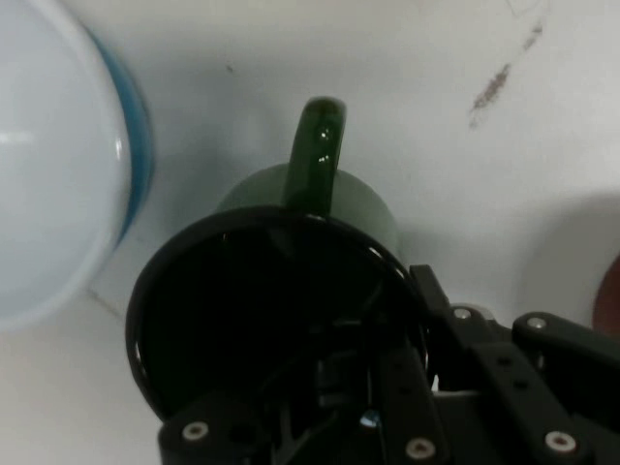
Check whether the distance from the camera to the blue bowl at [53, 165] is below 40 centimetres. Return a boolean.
True
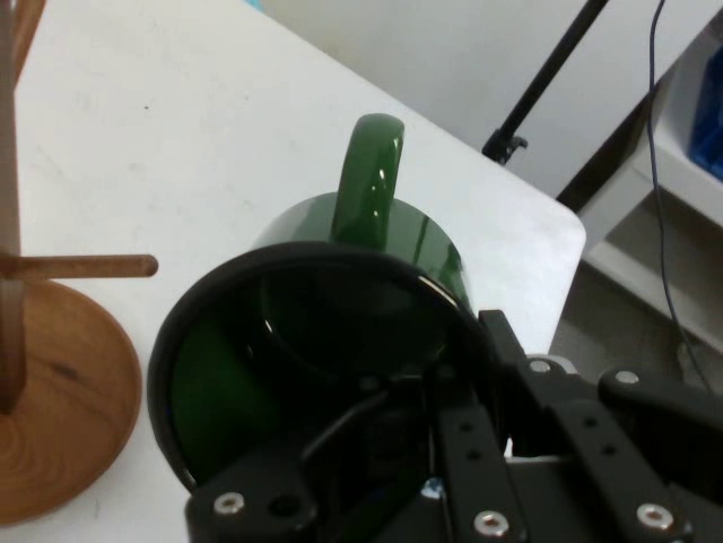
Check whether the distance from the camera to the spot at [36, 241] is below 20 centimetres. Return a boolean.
False
